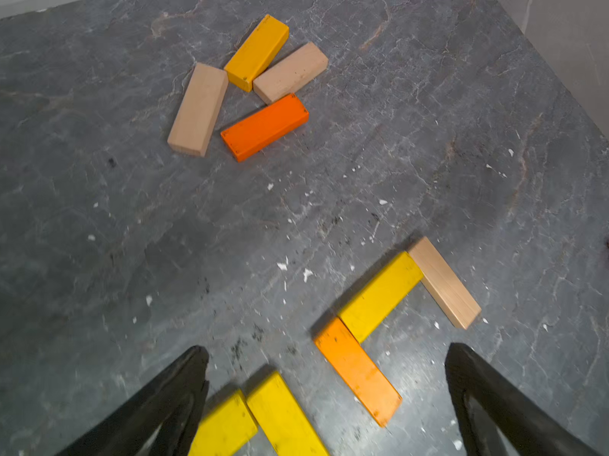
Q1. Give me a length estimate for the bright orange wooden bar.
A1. Judging from the image, the bright orange wooden bar is about 9.0 centimeters long.

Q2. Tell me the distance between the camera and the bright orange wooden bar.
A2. In this image, the depth of the bright orange wooden bar is roughly 26.0 centimeters.

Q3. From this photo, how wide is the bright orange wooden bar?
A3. For the bright orange wooden bar, the width is 3.4 centimeters.

